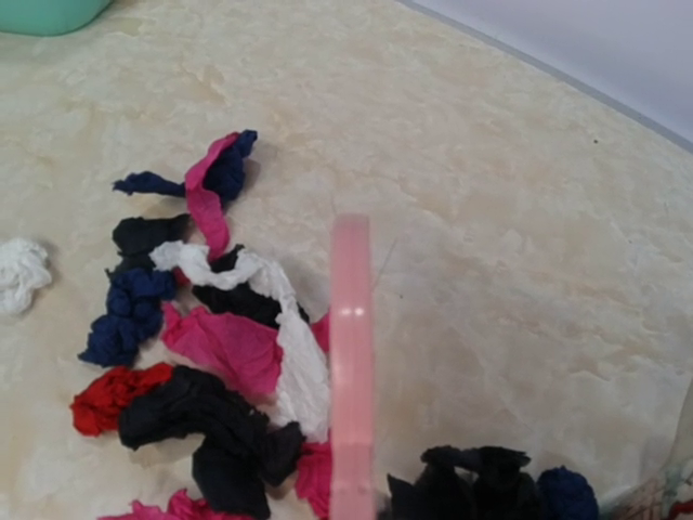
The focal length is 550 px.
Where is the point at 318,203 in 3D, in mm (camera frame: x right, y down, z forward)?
(-15, -38, 365)

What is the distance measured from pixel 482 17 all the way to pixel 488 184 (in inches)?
8.83

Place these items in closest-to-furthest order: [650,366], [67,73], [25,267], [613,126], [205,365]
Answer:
[205,365] < [25,267] < [650,366] < [67,73] < [613,126]

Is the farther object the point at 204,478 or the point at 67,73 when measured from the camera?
the point at 67,73

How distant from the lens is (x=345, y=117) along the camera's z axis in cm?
41.2

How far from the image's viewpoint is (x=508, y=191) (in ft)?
1.28

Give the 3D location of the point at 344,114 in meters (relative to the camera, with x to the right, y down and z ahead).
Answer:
(0.003, -0.111, 0.414)

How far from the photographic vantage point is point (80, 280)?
1.030 ft

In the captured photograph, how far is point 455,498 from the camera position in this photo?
0.24 m

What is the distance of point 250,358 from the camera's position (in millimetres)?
279

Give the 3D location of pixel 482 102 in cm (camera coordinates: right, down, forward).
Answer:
(11.7, -13.1, 44.1)

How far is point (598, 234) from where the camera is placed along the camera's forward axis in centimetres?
37.8

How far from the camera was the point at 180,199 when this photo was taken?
354 mm

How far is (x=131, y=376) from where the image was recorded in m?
0.28

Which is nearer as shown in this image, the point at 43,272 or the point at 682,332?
the point at 43,272

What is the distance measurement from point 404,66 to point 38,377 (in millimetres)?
364

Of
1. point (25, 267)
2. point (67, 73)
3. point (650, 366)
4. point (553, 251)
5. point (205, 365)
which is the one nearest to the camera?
point (205, 365)

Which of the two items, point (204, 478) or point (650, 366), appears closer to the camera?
point (204, 478)

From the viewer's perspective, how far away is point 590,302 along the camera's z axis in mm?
345

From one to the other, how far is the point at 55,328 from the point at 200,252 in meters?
0.10

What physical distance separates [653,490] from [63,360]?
0.998ft

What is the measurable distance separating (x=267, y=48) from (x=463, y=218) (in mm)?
225

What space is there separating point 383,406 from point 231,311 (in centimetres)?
9.7
